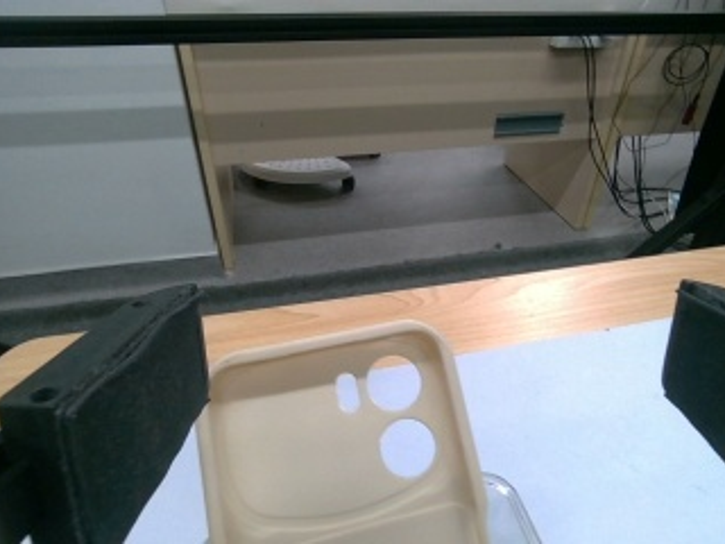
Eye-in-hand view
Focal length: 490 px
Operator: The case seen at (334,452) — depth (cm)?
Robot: Approx. 15.9 cm
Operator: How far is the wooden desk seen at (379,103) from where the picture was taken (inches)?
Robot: Approx. 51.0 in
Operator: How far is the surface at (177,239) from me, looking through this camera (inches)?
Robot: Approx. 54.0 in
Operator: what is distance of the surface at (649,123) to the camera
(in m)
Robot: Approx. 1.491 m
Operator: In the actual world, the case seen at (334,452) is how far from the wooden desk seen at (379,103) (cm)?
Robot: Approx. 124.5 cm
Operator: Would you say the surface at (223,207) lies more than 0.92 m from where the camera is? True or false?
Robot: True
